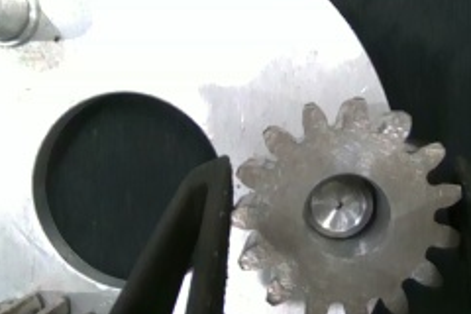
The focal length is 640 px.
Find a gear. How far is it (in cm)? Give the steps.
Pixel: (340, 205)
Opposite edges: (342, 306), (351, 98)
Apparent span = sqrt((351 - 342)**2 + (306 - 98)**2) = 208 px
Physical span ~ 3.7 cm
Depth = focal length * physical span / apparent span = 640 * 3.7 / 208 = 11.4 cm
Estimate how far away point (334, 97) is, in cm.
15.1
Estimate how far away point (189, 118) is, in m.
0.164
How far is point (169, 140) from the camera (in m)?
0.165
